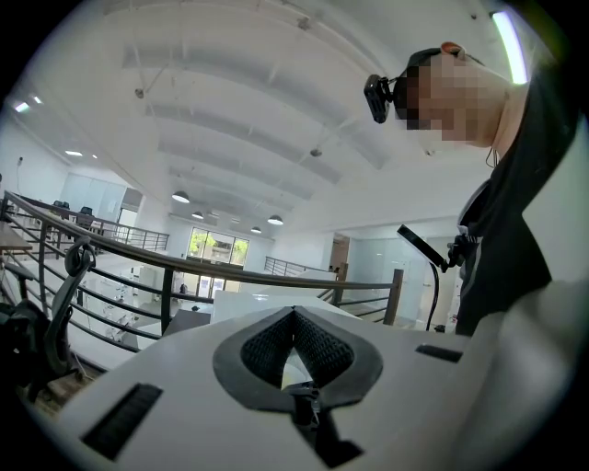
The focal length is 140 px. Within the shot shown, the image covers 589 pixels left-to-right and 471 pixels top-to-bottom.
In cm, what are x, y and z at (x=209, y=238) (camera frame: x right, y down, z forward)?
(-430.9, 8.4, 632.1)

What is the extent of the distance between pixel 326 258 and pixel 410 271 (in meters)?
2.832

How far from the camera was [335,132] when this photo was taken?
85.86 inches

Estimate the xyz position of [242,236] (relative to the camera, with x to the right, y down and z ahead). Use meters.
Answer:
(-2.766, -0.008, 6.993)

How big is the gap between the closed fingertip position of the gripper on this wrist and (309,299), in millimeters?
616

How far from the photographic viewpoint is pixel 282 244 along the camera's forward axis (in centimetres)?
707.2

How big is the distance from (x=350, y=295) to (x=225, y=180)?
6.546m

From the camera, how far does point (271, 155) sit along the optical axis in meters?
3.653

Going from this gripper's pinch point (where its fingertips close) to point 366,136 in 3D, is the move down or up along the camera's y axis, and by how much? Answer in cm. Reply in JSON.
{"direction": "up", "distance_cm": 215.1}

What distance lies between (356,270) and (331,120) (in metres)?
4.990

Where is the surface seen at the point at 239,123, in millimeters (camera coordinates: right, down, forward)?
(-1318, -2687, 2624)

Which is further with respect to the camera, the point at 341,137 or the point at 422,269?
the point at 422,269

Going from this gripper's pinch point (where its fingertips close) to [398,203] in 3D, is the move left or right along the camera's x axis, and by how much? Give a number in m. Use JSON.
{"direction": "right", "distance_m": 2.201}

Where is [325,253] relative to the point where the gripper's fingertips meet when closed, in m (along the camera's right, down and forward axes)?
(1.044, 0.528, 4.721)

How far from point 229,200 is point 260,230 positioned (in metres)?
2.199

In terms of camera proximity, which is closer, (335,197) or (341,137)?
(341,137)

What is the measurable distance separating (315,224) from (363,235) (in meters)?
1.832

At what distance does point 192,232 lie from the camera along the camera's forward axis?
5.985 m

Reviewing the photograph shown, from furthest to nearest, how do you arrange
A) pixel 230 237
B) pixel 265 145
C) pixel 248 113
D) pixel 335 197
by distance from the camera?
pixel 230 237
pixel 335 197
pixel 265 145
pixel 248 113

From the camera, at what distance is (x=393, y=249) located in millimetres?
4163

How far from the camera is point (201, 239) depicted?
20.189 feet

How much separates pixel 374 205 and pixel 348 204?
809 mm

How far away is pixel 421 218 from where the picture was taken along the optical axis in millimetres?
2105

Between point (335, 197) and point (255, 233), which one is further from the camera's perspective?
point (255, 233)

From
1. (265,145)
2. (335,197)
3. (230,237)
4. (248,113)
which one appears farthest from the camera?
(230,237)

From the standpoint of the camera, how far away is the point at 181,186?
198.91 inches

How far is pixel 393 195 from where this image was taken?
104.62 inches
